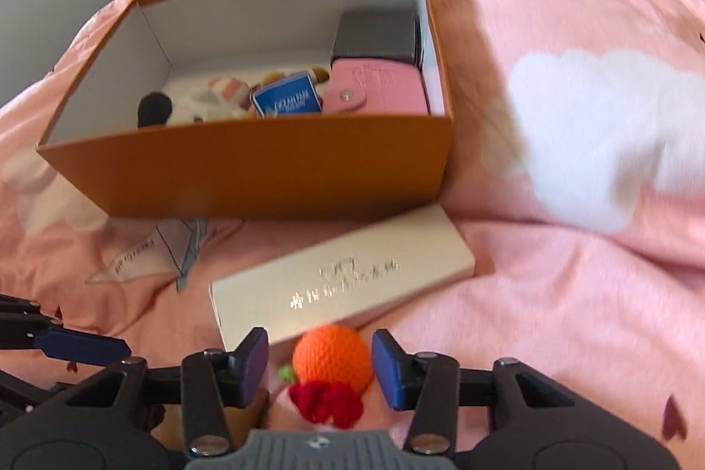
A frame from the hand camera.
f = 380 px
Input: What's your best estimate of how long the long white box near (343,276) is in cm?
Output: 15.5 centimetres
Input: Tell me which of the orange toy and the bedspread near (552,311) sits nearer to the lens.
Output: The bedspread
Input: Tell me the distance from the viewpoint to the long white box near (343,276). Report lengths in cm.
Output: 21.5 centimetres
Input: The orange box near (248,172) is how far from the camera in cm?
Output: 23.4 centimetres
